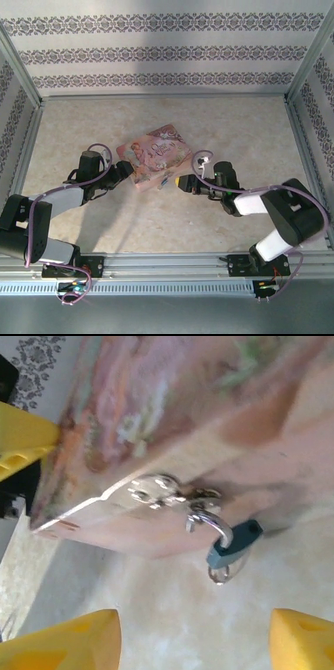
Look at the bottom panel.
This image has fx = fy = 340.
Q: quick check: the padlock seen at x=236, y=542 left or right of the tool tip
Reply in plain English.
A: To grasp the padlock seen at x=236, y=542, the jaws have to slide right.
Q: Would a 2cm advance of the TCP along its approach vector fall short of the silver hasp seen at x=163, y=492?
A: yes
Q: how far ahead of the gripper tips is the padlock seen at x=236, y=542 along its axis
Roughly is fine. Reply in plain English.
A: The axial distance from the jaws to the padlock seen at x=236, y=542 is 6cm.
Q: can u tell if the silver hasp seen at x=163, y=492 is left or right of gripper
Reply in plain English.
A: The silver hasp seen at x=163, y=492 is positioned to the gripper's left.
